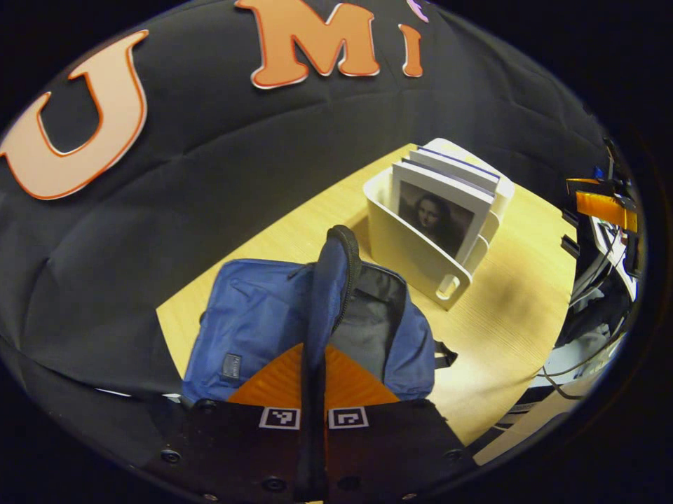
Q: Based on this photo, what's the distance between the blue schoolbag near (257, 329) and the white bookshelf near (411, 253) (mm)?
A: Best guess: 292 mm.
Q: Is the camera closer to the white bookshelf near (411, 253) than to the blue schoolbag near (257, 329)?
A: no
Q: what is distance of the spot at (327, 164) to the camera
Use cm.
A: 56.6 cm.
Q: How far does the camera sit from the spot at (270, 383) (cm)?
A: Depth: 8.7 cm.
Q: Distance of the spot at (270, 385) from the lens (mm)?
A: About 85 mm.
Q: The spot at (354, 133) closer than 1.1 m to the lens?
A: yes
